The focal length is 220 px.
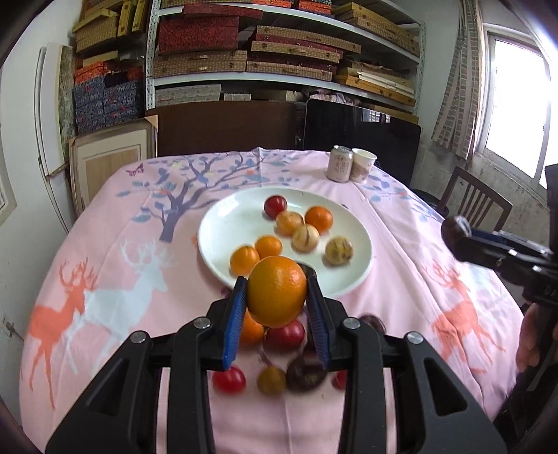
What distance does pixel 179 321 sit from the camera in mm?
211

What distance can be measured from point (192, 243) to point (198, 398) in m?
0.297

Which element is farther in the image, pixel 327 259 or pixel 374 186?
pixel 374 186

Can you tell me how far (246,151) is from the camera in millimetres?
1207

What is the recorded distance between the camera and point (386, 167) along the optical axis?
137.1 cm

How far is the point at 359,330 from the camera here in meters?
0.072

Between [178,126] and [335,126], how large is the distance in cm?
92.7

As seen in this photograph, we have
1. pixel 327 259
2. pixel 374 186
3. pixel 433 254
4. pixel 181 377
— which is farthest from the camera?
pixel 374 186

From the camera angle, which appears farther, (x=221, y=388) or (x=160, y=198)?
(x=160, y=198)

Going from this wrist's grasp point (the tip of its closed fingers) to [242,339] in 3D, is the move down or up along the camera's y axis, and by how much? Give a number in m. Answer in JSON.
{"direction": "down", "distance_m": 0.070}

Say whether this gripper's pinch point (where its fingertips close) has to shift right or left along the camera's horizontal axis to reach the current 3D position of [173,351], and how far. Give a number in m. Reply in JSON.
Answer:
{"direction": "left", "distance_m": 0.034}

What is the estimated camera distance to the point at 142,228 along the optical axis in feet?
1.072

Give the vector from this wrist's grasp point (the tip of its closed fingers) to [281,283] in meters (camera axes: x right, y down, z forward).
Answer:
(0.003, -0.008, -0.023)

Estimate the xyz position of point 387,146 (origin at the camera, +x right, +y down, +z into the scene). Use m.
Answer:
(0.788, -0.590, 1.290)

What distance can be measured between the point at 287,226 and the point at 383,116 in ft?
4.385

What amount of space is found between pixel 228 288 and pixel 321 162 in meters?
0.539

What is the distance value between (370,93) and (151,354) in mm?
1637

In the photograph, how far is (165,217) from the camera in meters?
0.364

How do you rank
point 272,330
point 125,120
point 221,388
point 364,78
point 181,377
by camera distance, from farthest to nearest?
1. point 364,78
2. point 125,120
3. point 272,330
4. point 221,388
5. point 181,377

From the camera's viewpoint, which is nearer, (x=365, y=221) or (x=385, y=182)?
(x=365, y=221)

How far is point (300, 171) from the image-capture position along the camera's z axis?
1.925 feet

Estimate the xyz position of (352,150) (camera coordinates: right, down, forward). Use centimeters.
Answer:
(21.0, -22.0, 53.8)

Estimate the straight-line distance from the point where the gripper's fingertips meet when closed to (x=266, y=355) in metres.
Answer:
0.115

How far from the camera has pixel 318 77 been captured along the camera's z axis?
1.056 metres

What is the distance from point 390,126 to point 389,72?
1.625ft

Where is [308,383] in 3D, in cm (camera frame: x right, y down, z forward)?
(2.9, 13.7, 15.4)

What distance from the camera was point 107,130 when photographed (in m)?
0.863
